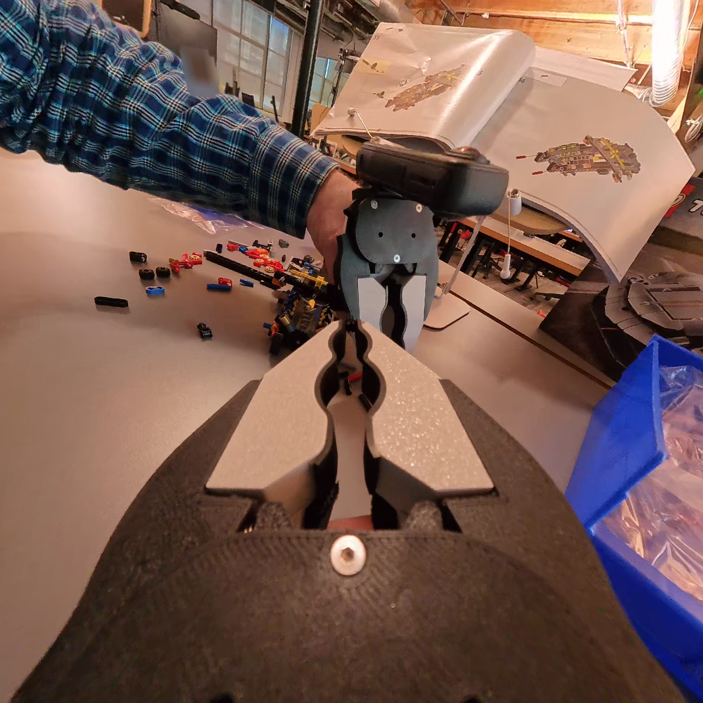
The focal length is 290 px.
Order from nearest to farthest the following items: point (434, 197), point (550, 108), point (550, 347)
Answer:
point (434, 197)
point (550, 108)
point (550, 347)

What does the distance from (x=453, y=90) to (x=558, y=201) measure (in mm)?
196

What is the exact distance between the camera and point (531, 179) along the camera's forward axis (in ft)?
1.137

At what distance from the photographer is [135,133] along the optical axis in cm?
23.3

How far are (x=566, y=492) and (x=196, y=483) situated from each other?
0.279 m

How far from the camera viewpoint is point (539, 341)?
1.629ft

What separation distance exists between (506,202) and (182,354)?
0.375 metres

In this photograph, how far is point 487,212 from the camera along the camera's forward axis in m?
0.164

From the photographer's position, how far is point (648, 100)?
429.7cm

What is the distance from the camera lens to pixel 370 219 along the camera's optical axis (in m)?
0.214

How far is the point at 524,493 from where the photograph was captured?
0.207 ft

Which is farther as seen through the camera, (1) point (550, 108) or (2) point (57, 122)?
(1) point (550, 108)

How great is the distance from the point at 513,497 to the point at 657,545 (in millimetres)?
228

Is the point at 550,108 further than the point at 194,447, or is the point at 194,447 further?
the point at 550,108

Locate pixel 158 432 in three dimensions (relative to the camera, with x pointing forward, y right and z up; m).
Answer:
(0.182, -0.119, -0.050)

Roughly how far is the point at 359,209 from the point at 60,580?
247mm

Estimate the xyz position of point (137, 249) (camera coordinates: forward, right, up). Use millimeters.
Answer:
(344, -250, 119)

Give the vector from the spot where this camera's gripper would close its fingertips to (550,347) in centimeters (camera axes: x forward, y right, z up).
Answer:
(33.5, 32.8, -0.8)

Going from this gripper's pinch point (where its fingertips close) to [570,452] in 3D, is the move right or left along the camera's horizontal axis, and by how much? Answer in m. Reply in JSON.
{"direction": "right", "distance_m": 0.211}

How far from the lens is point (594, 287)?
0.470m

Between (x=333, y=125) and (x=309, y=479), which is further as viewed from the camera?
(x=333, y=125)

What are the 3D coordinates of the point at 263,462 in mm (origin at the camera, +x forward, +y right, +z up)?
(69, -21, -26)

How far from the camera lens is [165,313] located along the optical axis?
269 millimetres

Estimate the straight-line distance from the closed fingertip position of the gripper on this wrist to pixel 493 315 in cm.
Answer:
45.2

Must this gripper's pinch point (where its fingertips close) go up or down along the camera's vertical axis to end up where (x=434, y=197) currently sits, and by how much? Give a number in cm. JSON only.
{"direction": "up", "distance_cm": 6.7}

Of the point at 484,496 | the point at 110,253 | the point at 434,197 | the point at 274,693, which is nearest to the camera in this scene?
the point at 274,693

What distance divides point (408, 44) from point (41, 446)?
61.3 cm
